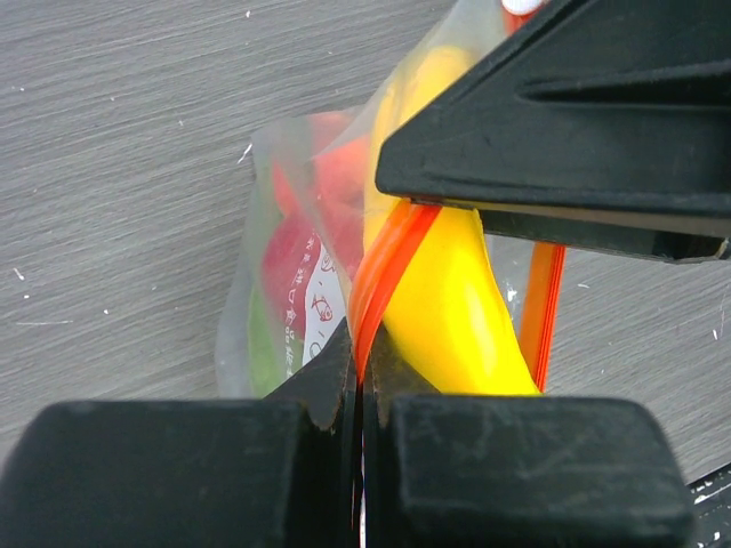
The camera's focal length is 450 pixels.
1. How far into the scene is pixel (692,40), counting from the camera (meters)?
0.076 meters
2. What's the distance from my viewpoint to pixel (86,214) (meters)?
0.329 meters
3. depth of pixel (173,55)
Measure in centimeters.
35.9 centimeters
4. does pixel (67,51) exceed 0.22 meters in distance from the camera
yes
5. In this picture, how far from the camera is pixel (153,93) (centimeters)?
35.2 centimeters
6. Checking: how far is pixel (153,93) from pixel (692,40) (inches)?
14.6 inches
